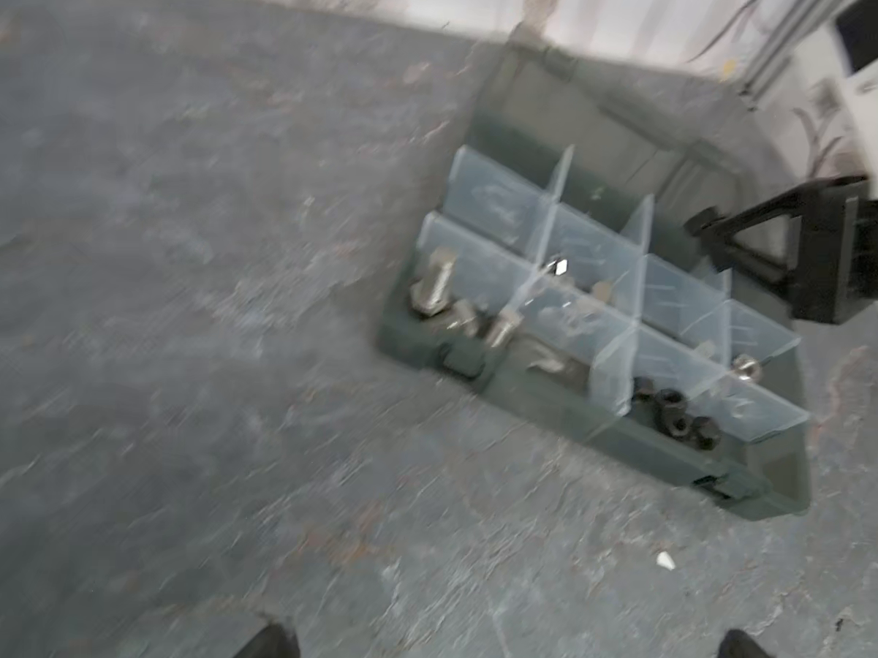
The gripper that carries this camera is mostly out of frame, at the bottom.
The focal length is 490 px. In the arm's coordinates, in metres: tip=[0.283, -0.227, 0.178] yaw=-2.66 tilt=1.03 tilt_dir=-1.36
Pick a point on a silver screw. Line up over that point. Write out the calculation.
Silver screw: pixel (433, 289)
Spot straight below the gripper: (363, 653)
Error right in the image ≈ 0.015 m
Error up in the image ≈ 0.184 m
Image right, in the arm's axes = (cos(yaw), sin(yaw)) = (cos(-2.66), sin(-2.66)) = (-0.886, -0.463)
Image up, in the arm's axes = (-sin(yaw), cos(yaw)) = (0.463, -0.886)
Move = error right × image right + error up × image up = 0.015 × (-0.886, -0.463) + 0.184 × (0.463, -0.886) = (0.072, -0.170) m
Goal = tip + move = (0.283, -0.227) + (0.072, -0.170) = (0.355, -0.397) m
Length of the move = √(0.072² + (-0.170)²) = 0.185 m
Lined up before moving (within 0.02 m)? 0.185 ≥ 0.02, so no
